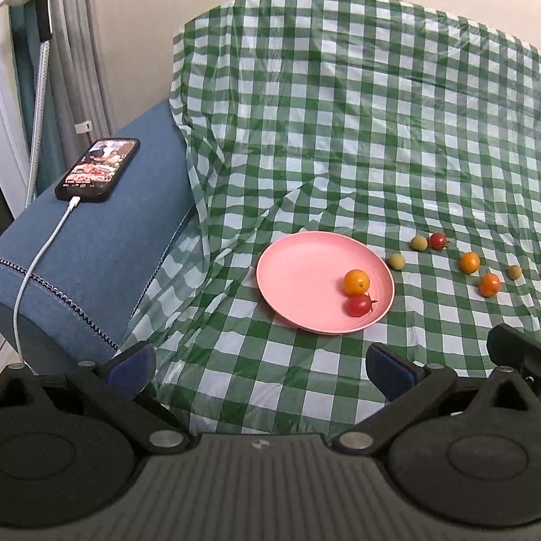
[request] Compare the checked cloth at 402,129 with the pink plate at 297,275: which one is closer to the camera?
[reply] It's the pink plate.
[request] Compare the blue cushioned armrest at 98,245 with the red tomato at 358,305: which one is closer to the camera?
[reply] It's the blue cushioned armrest.
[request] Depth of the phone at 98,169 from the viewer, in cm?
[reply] Approximately 37.5 cm.
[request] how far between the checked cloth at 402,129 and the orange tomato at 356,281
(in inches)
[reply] About 16.7 in.
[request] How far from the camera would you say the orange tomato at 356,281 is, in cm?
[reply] It's 43.1 cm away.
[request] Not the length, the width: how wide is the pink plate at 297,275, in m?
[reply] 0.197 m or so.
